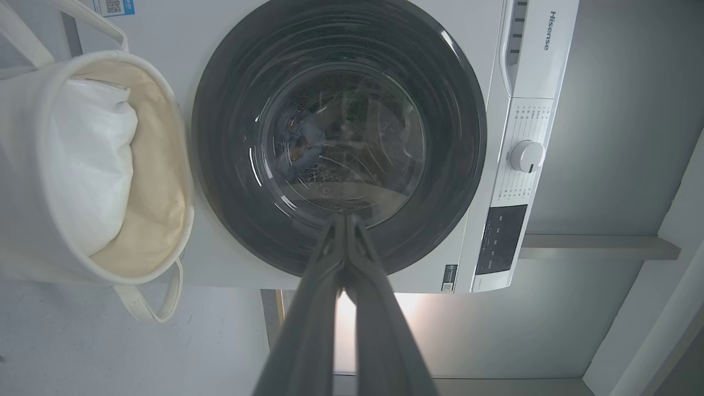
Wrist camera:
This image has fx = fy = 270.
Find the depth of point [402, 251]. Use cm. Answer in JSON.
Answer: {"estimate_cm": 46.5}
